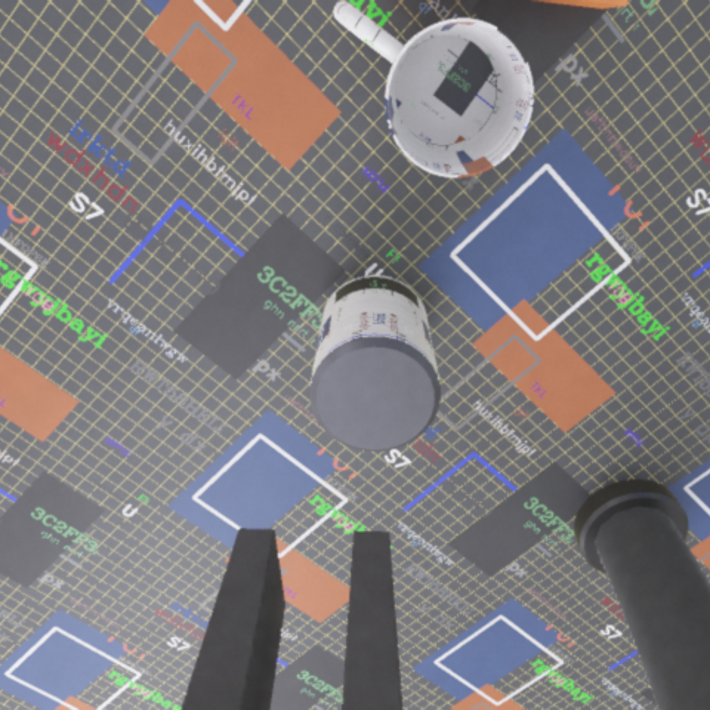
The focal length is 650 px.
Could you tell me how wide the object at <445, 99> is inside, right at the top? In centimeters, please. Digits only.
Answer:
7
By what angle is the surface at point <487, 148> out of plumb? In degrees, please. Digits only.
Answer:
4
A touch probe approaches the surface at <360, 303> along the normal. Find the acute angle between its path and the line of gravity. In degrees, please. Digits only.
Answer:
90
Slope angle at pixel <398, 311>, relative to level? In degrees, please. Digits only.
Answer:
90
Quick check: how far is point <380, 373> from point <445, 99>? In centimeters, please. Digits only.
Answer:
17
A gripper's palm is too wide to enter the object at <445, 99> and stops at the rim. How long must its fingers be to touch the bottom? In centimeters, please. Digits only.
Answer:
7
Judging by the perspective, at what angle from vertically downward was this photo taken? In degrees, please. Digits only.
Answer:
26
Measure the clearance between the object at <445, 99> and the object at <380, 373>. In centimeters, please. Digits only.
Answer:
8
